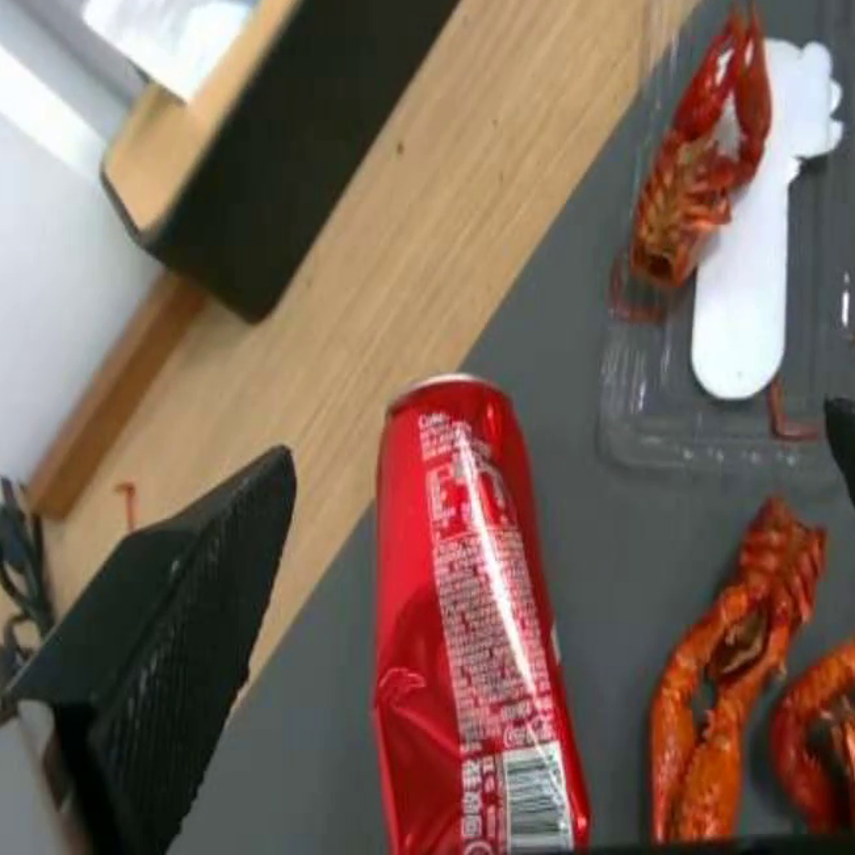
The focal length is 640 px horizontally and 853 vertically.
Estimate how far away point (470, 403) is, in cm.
24.4
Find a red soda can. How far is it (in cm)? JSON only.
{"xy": [472, 619], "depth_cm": 22.0}
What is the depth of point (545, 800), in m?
0.198
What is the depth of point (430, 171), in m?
0.362
